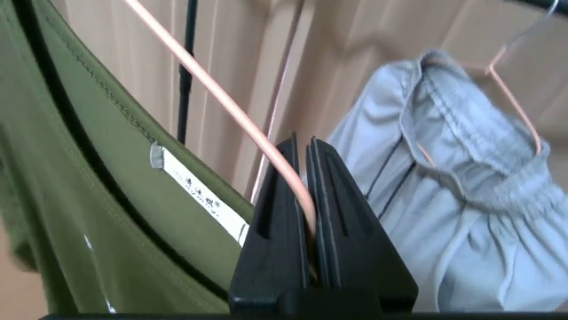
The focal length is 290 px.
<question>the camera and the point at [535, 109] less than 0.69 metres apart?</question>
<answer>Yes.</answer>
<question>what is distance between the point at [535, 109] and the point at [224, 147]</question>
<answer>0.854 metres.</answer>
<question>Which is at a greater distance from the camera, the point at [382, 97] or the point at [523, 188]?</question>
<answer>The point at [382, 97].</answer>
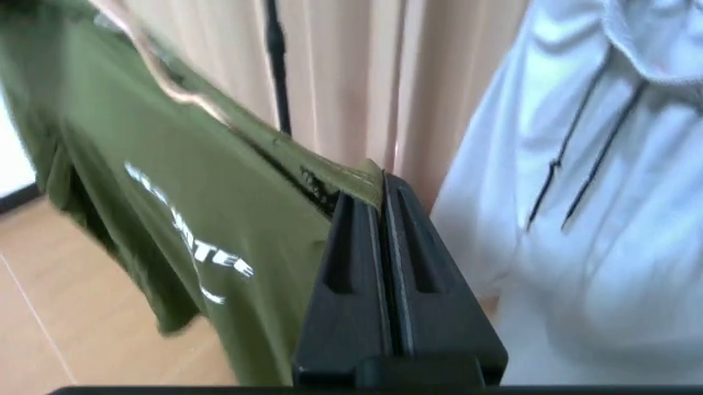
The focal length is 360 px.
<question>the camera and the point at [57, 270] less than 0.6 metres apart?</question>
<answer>No.</answer>
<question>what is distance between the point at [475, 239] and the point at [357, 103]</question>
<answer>0.430 metres.</answer>
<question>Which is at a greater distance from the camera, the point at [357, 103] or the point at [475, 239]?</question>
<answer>The point at [357, 103].</answer>
